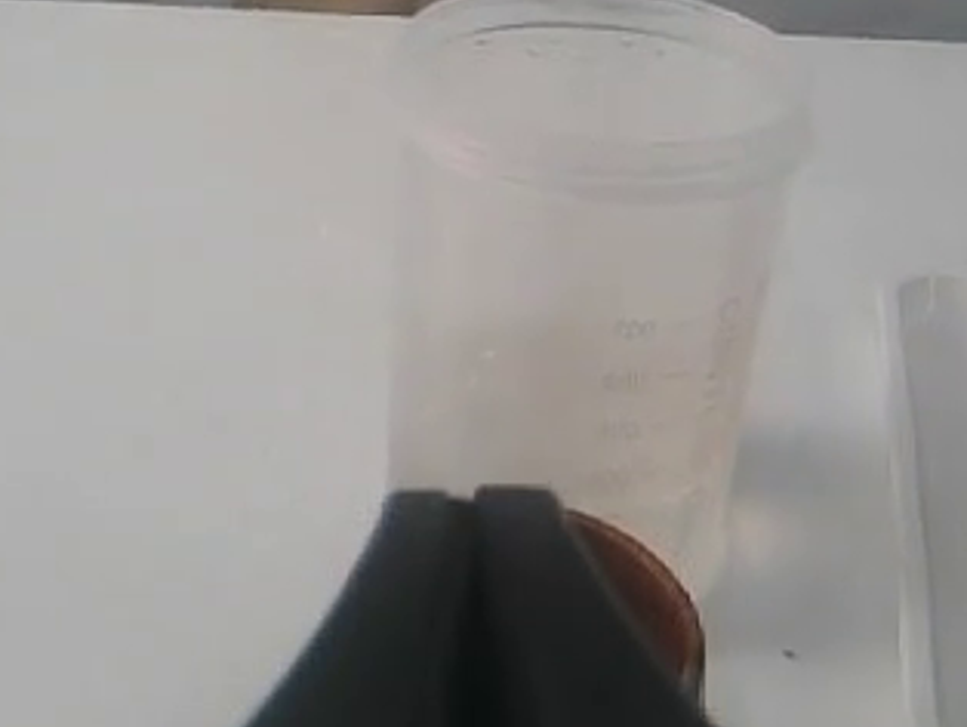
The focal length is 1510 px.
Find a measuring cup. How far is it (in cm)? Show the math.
Location: (605, 137)
Edges: (397, 237), (763, 309)
Size in the image = sqrt((763 - 397)^2 + (309 - 237)^2) = 373 px
True size: about 8.8 cm
Depth = focal length * true size / size in the image = 1510 * 8.8 / 373 = 35.6 cm
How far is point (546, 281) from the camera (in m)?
0.328
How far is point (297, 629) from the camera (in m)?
0.378
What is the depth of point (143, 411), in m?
0.454
